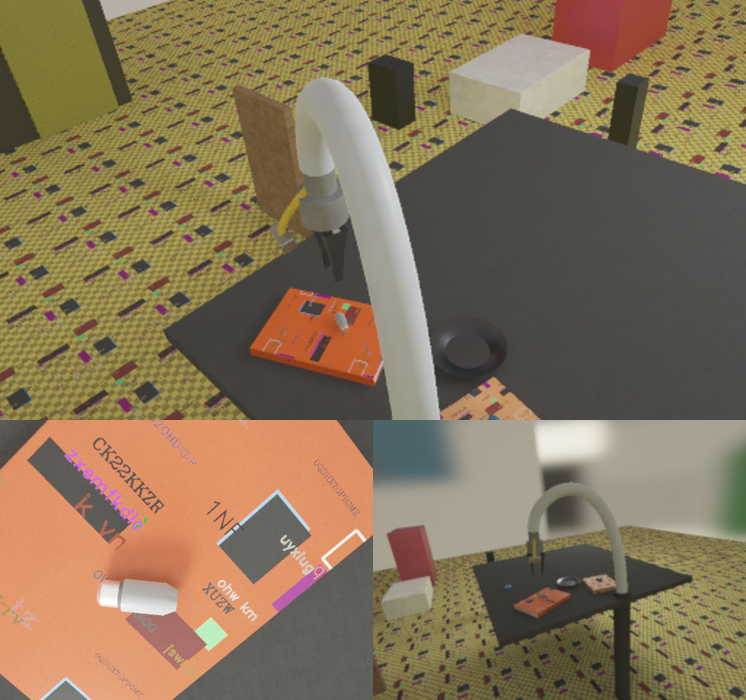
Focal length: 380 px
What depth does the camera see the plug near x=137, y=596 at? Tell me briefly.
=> Around 0.209 meters.
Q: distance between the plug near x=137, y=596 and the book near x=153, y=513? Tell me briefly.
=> Just about 0.048 meters.
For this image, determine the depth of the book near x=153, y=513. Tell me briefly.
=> Estimated at 0.218 meters.
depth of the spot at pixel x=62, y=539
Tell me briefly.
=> Its depth is about 0.219 meters.
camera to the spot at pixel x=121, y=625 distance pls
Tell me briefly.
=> It's about 0.232 meters away.
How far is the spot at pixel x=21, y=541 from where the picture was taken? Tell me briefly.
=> It's roughly 0.219 meters from the lens.
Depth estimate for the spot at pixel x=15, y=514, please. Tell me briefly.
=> 0.216 meters.
